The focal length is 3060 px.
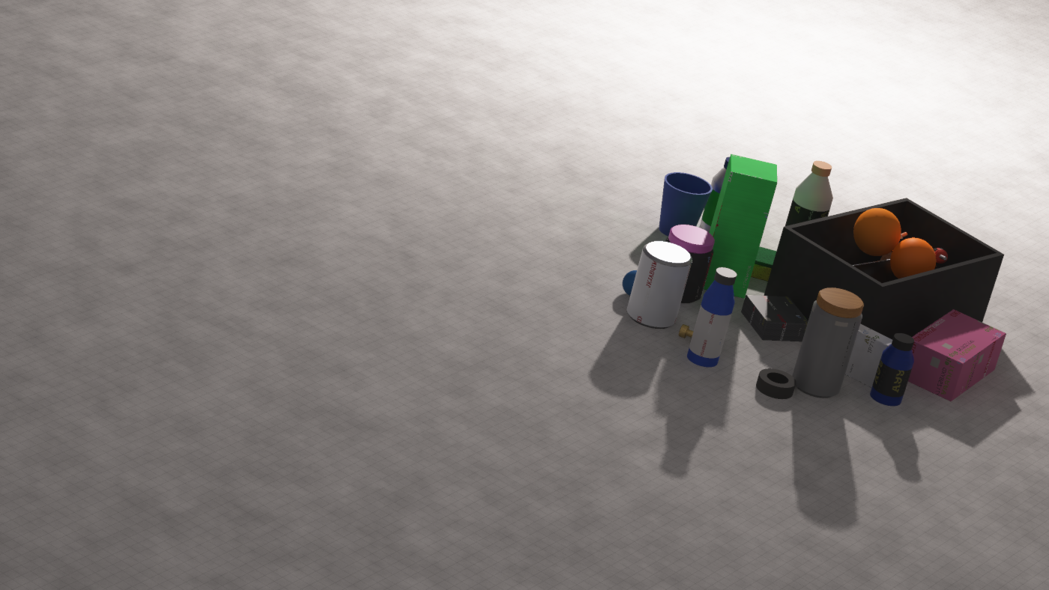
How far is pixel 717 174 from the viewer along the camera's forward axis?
15.738ft

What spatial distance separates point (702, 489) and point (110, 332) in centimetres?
81.8

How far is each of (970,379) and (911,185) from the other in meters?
0.737

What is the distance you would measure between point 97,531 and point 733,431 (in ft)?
3.266

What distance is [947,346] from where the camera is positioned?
4492 mm

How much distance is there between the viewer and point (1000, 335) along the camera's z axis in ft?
14.980

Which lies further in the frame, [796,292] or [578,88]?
[578,88]

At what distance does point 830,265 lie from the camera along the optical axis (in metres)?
4.555

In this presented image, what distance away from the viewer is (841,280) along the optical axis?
454.5 cm

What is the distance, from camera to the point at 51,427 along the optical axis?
12.626 ft

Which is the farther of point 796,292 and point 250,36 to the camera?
point 250,36

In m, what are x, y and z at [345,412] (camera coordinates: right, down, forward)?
(-0.236, 0.156, 4.048)

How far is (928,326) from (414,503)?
1013mm

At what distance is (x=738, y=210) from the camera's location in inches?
180.11

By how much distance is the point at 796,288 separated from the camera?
4.611m

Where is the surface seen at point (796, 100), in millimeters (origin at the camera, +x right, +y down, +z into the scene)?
(480, -344, 5419)

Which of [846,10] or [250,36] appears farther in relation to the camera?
[846,10]
